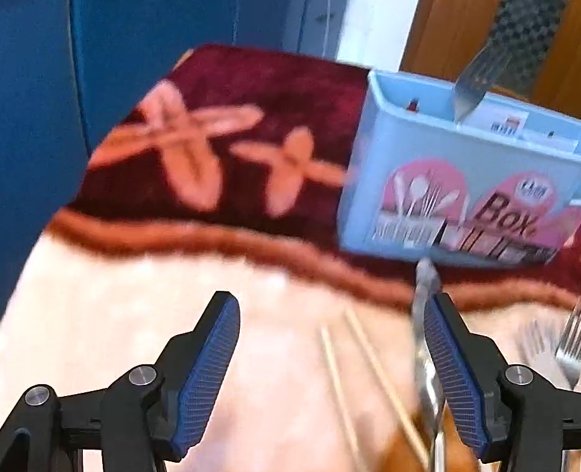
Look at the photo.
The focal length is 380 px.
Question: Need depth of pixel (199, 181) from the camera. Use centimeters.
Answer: About 28.6 centimetres

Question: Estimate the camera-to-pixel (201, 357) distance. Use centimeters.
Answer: About 9.0 centimetres

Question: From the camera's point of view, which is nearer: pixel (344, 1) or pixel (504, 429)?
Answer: Pixel (504, 429)

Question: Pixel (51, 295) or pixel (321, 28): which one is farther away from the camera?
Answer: Pixel (321, 28)

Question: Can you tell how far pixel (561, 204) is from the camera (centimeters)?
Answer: About 21.5 centimetres

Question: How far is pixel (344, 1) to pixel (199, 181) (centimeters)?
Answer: About 141.0 centimetres

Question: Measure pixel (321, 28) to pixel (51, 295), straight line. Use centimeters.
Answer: About 138.4 centimetres

